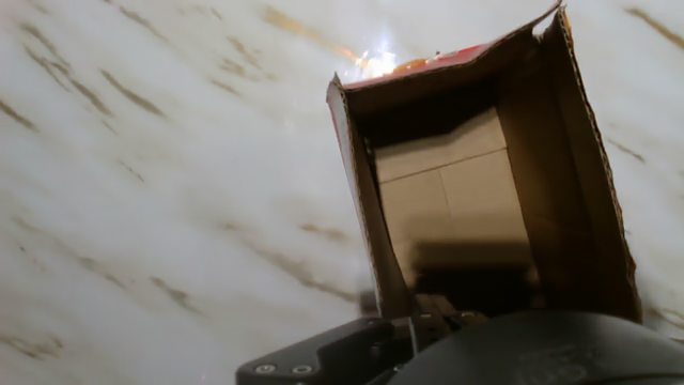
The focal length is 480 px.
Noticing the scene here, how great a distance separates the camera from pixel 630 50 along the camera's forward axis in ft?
1.294

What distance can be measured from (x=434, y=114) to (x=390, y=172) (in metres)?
0.061

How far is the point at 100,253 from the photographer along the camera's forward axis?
451mm

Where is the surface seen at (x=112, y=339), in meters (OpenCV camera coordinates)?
(-0.222, 0.136, 0.457)

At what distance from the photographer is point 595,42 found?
1.301 feet

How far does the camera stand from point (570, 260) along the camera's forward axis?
326 millimetres

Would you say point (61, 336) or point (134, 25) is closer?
point (134, 25)

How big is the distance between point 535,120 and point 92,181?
38.2 centimetres

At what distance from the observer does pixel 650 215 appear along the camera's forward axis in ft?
1.324

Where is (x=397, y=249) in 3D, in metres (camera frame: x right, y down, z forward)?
(0.042, 0.048, 0.419)

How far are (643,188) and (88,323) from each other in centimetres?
50.9

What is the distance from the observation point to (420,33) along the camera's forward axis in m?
0.409

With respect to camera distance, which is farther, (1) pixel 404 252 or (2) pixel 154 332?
(2) pixel 154 332

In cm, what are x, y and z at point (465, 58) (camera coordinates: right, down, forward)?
(6.4, -7.5, 26.6)

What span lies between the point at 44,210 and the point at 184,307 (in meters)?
0.159

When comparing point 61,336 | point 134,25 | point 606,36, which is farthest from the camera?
point 61,336

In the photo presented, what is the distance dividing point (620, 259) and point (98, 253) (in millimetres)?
423

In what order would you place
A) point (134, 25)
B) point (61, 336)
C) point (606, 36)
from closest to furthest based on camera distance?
point (606, 36) → point (134, 25) → point (61, 336)

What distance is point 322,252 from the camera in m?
0.431

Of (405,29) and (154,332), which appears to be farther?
(154,332)

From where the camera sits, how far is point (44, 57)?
1.446 ft

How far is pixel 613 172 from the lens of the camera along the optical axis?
0.404 meters

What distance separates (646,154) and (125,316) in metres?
0.479
